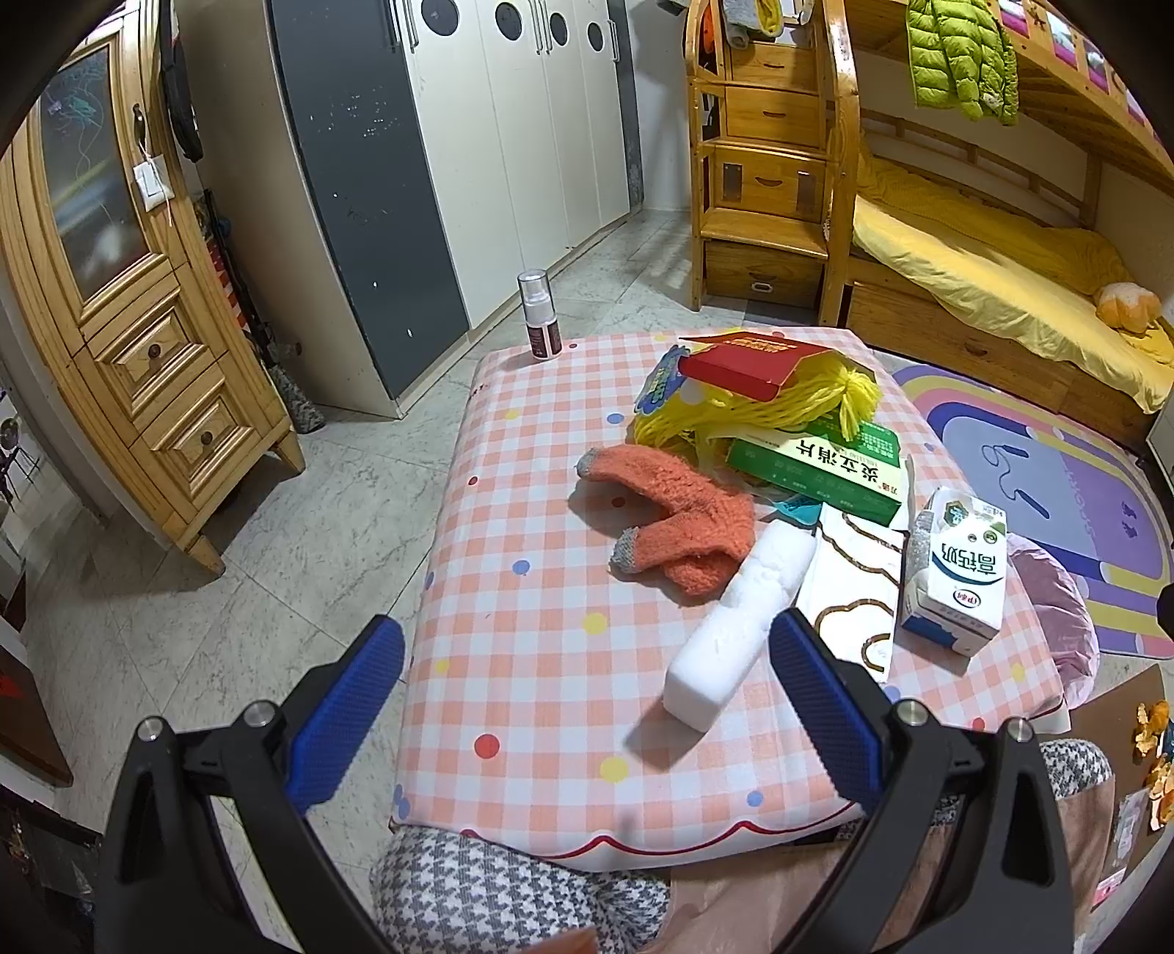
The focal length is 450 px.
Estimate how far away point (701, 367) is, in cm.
27.7
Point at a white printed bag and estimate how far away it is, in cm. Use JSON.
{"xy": [855, 595], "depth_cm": 24.4}
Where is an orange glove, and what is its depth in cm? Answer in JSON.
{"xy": [676, 522], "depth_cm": 27.4}
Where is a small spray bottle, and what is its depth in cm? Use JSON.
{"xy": [540, 316], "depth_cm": 44.4}
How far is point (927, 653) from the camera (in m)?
0.22
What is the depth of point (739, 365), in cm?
26.1
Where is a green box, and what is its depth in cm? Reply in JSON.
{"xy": [822, 470], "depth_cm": 28.3}
